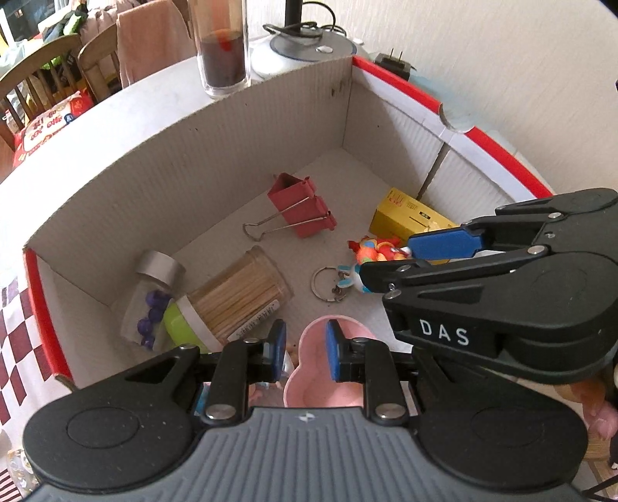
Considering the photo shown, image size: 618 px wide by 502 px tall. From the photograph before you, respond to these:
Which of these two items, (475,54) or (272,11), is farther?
(272,11)

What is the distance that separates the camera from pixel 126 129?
28.4cm

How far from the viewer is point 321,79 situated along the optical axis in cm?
19.4

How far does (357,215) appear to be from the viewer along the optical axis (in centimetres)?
24.5

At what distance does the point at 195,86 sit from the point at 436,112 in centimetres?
31.5

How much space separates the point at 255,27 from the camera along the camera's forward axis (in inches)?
24.49

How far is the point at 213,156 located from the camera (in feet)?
0.599

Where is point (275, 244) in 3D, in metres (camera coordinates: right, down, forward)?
(-0.023, -0.011, 0.228)

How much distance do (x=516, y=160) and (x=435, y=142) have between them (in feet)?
0.210

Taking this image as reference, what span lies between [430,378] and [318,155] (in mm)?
234

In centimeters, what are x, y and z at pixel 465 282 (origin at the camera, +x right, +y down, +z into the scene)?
(5.1, 0.8, 8.3)

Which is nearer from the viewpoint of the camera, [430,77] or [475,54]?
[475,54]

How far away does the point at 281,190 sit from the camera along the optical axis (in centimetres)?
19.5

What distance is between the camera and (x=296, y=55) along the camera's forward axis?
31.5 centimetres

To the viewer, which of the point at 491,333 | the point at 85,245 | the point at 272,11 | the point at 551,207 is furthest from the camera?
the point at 272,11

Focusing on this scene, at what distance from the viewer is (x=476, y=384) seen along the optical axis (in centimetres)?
6.3

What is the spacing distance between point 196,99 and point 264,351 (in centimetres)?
33.6

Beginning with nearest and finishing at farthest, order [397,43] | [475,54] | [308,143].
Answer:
[308,143]
[475,54]
[397,43]

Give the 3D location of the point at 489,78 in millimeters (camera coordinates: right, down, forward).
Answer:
(297, -290, 330)

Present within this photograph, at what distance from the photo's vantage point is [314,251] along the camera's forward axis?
0.228 metres

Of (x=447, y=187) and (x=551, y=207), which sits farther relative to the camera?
(x=447, y=187)

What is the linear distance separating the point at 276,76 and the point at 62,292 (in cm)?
19.7
